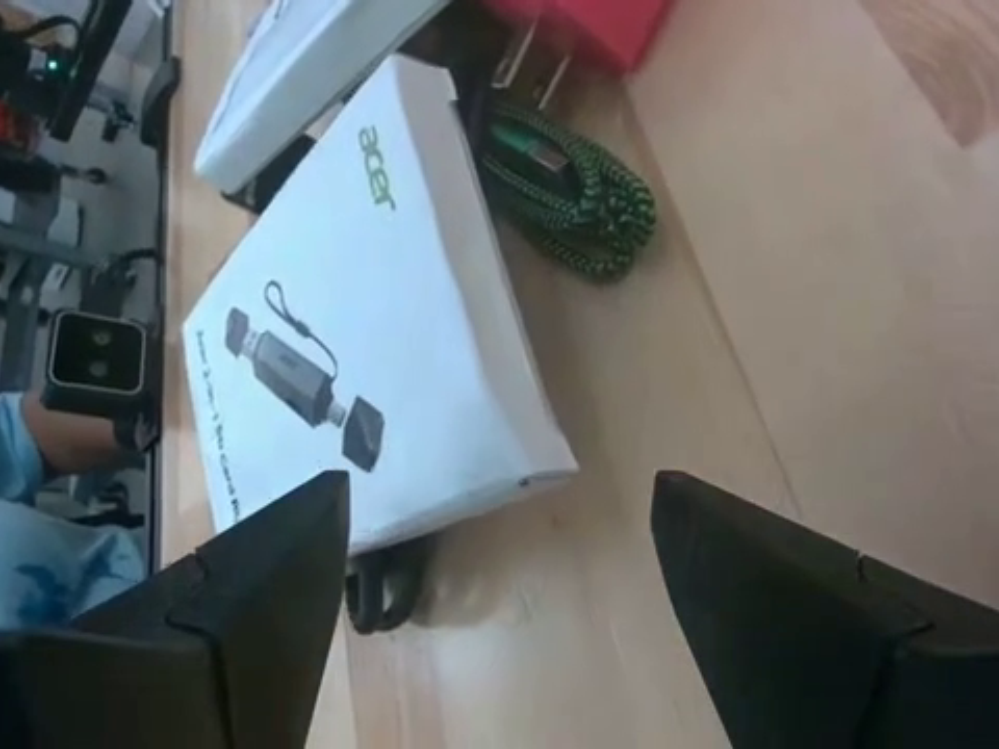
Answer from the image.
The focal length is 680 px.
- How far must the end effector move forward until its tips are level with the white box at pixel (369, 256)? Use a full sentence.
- The approach depth from the fingertips to the white box at pixel (369, 256) is about 34 millimeters.
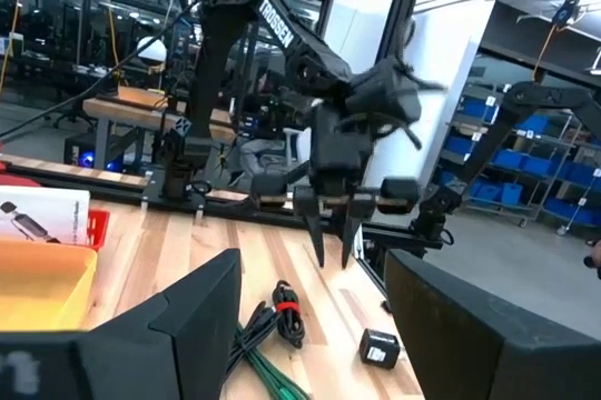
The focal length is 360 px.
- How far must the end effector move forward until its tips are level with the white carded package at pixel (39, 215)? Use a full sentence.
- The approach depth from the fingertips to the white carded package at pixel (39, 215) is about 295 millimeters.
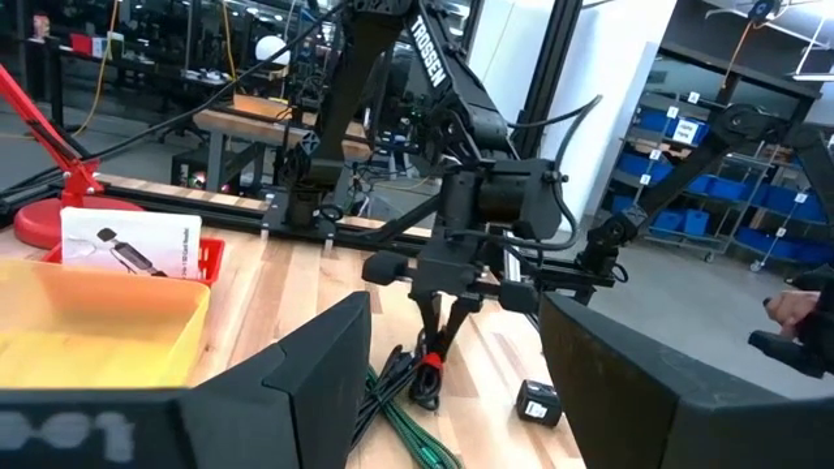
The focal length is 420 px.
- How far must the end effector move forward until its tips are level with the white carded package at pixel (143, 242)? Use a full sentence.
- The approach depth from the fingertips to the white carded package at pixel (143, 242) is about 300 millimeters.
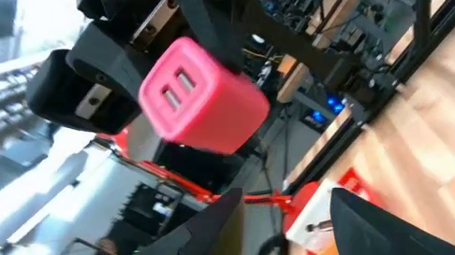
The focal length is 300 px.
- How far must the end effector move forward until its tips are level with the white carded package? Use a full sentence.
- The approach depth from the fingertips to the white carded package is about 312 millimeters.
